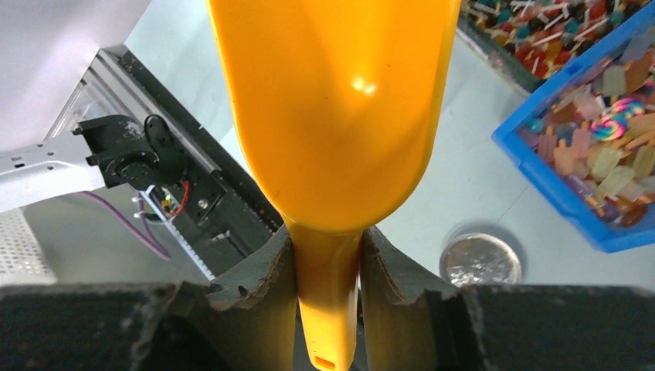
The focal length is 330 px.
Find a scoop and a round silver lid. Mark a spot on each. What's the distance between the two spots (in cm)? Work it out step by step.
Scoop: at (335, 65), depth ≈ 8.6 cm
Round silver lid: at (480, 262), depth ≈ 38.3 cm
Offset in the image plane ≈ 21.0 cm
Depth offset = 38.3 − 8.6 = 29.7 cm
Distance = √(offset in the image plane² + depth offset²) = √(21.0² + 29.7²) = 36.4 cm
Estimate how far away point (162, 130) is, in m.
0.54
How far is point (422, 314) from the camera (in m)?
0.04
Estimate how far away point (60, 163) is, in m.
0.38
